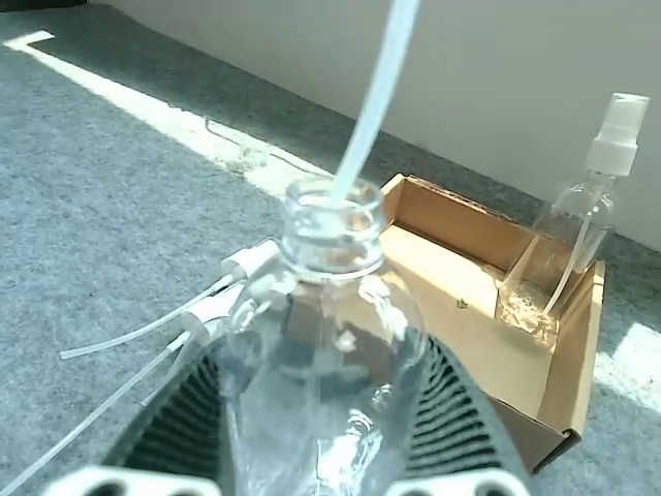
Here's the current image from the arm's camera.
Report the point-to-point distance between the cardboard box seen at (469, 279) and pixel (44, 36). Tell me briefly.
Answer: Best guess: 0.550 meters.
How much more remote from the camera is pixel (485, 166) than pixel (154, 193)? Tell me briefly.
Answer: That's about 0.112 meters.
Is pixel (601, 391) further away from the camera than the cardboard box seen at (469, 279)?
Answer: no
